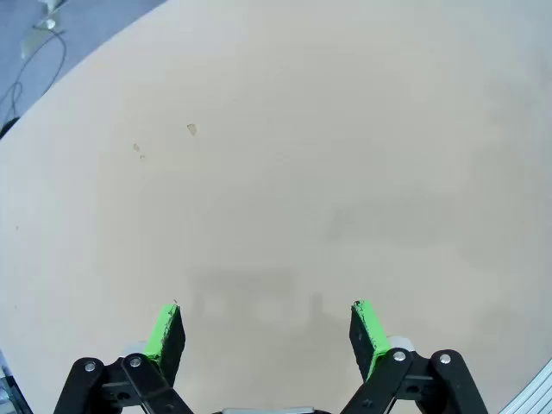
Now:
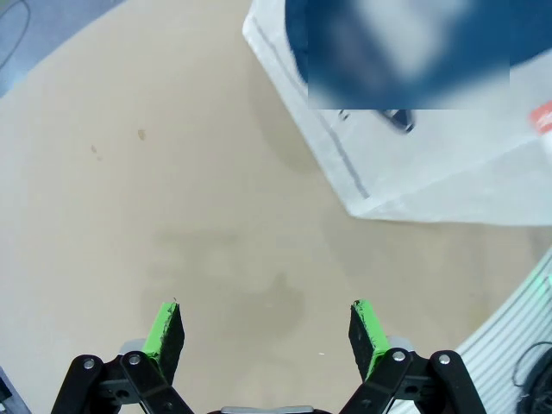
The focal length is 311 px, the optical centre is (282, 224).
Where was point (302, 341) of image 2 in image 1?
hidden
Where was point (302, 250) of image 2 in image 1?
[385, 249]
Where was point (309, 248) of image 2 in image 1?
[393, 247]
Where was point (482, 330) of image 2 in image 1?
out of view
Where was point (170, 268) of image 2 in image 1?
[224, 274]
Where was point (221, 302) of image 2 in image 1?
[287, 314]
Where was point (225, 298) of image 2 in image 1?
[292, 310]
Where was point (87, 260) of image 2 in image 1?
[124, 265]
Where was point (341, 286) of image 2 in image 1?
[431, 292]
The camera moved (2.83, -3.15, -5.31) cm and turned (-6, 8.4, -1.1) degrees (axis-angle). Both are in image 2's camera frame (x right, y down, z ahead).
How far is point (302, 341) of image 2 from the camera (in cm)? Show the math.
Match in image 1: hidden, so can't triangulate
Depth ≈ 31.6 cm
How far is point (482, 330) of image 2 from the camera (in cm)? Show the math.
Match in image 1: out of view, so can't triangulate
Depth ≈ 33.5 cm
